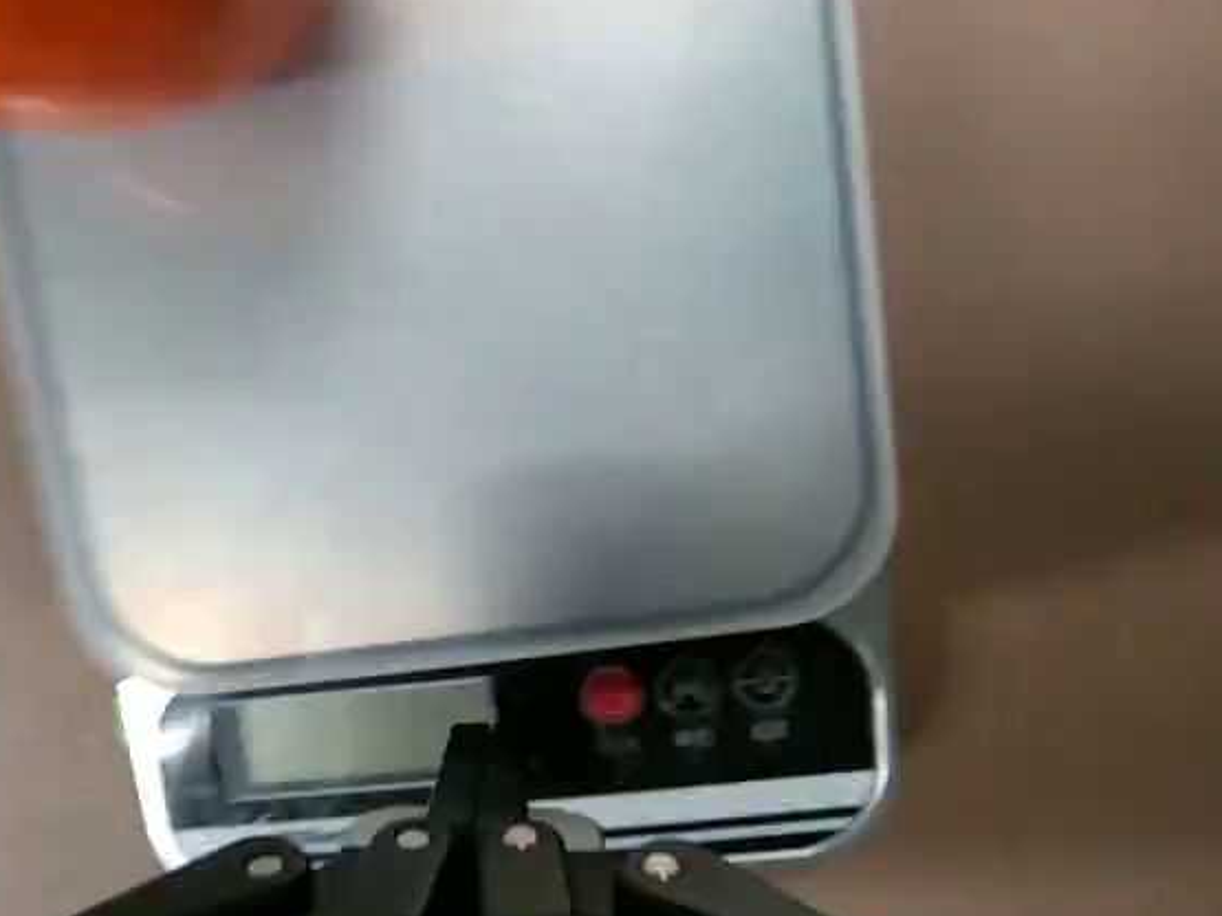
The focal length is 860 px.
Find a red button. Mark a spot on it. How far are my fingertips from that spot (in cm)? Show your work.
Where the fingertips would meet: pixel (493, 771), depth ≈ 15.6 cm
Red button: pixel (611, 696), depth ≈ 16.5 cm
Ahead = object depth - fingertip depth = 16.5 - 15.6 = 0.9 cm
Right of the fingertips ≈ 2.2 cm
Down from the fingertips ≈ -1.1 cm
Distance = sqrt(ahead^2 + right^2 + down^2) = sqrt(0.9^2 + 2.2^2 + (-1.1)^2) = 2.6 cm
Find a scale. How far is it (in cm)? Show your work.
Pixel: (450, 360)
Edges: (34, 452), (883, 377)
Size in the image = sqrt((883 - 34)^2 + (452 - 377)^2) = 852 px
Actual size ≈ 14.5 cm
Distance = focal length * actual size / size in the image = 860 * 14.5 / 852 = 14.6 cm
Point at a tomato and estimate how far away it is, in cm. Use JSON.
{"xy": [23, 40], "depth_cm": 9.3}
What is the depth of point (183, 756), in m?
0.172
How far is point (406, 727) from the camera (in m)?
0.169
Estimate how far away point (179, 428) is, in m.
0.147
